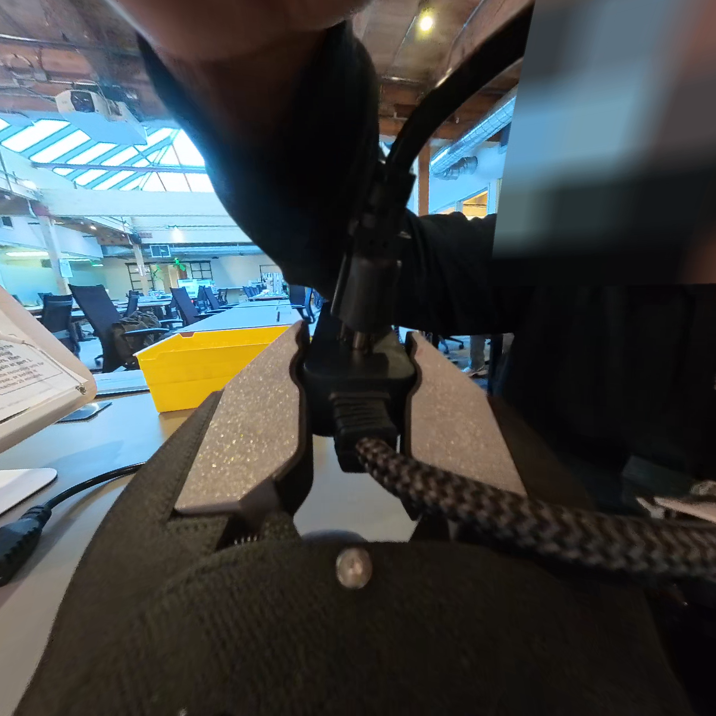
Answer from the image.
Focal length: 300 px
farther from camera: the point at (x=366, y=32) or the point at (x=292, y=13)?
the point at (x=366, y=32)

Which is farther away in this picture, the yellow bin at (x=201, y=360) or the black power strip at (x=356, y=374)?
the yellow bin

closest to cam between the point at (x=162, y=391) and the sheet at (x=31, y=371)?
the sheet at (x=31, y=371)

Compute the depth of the dark plug at (x=364, y=286) in camera coordinates. (Unit: cm)
10.3 cm

How far from the camera would you say the point at (x=8, y=481) is, in cm?
32.2 cm

Estimate the distance that separates the dark plug at (x=364, y=286) and the point at (x=292, y=13). (Unit: cm)
6.6 cm

